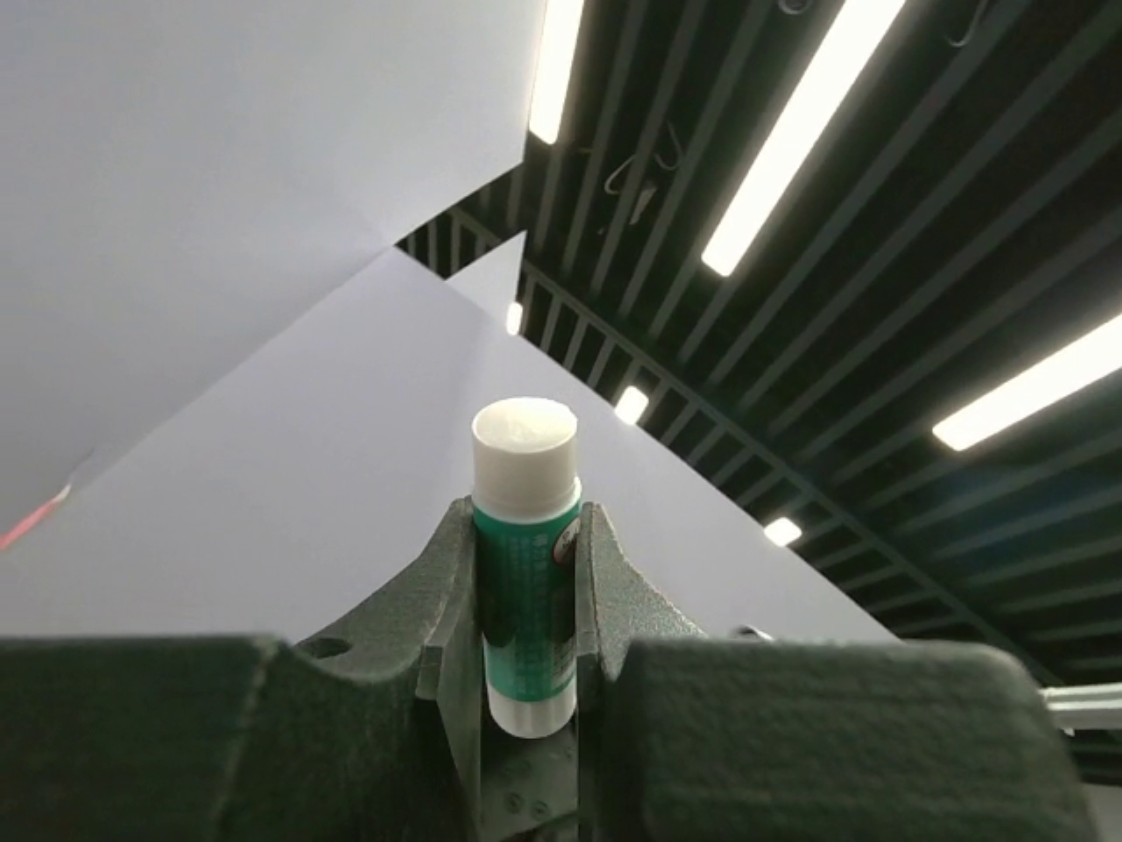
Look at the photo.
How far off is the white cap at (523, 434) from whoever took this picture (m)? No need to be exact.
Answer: The white cap at (523, 434) sits about 0.12 meters away.
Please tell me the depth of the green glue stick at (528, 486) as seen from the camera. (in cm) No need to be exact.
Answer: I'd say 12 centimeters.
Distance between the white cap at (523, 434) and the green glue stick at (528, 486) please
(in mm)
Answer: Looks like 9 millimeters.
